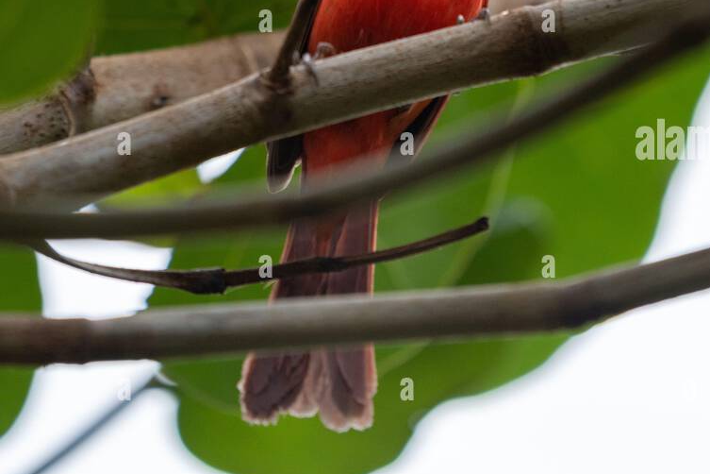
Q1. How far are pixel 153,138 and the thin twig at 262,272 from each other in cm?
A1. 4.8 cm

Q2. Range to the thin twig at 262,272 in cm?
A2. 54.1 cm

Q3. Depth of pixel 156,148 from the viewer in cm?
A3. 55.3 cm

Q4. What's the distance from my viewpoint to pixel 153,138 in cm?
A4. 55.3 cm

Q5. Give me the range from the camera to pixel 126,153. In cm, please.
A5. 55.1 cm

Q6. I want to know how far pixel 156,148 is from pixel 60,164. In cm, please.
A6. 2.6 cm

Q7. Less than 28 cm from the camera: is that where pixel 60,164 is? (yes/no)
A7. No

